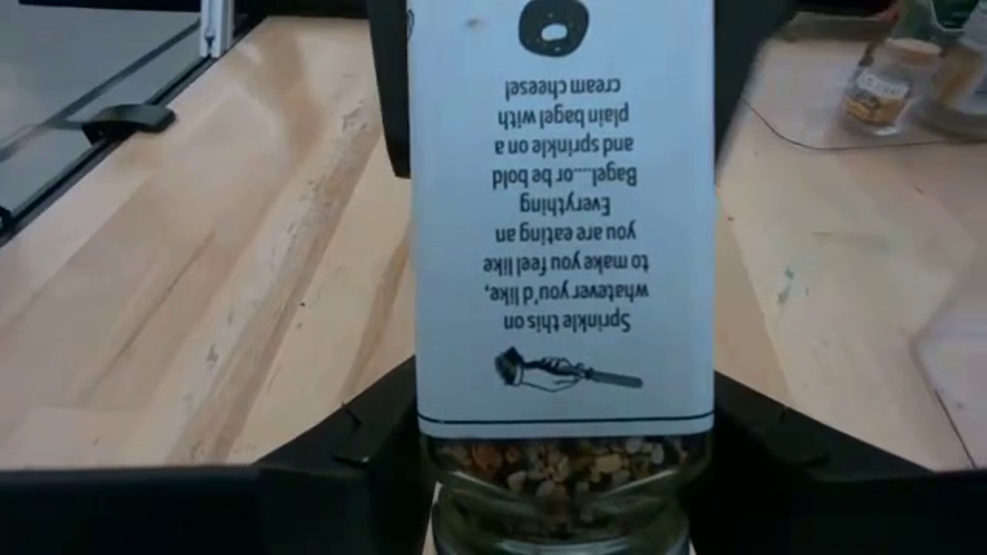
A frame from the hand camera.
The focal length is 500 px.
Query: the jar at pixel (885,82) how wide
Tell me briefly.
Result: Roughly 4 cm.
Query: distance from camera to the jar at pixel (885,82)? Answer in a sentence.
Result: It's roughly 35 cm from the lens.
